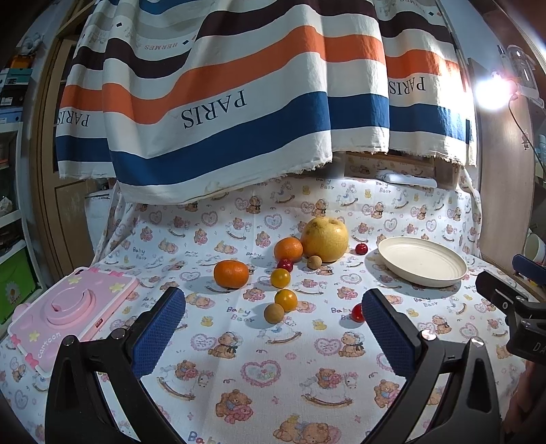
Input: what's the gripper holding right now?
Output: nothing
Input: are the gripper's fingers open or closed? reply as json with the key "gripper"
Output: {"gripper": "open"}
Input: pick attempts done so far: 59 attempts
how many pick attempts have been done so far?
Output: 59 attempts have been done so far.
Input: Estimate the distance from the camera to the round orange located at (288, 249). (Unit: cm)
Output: Roughly 34.7 centimetres from the viewpoint.
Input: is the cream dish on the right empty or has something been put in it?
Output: it's empty
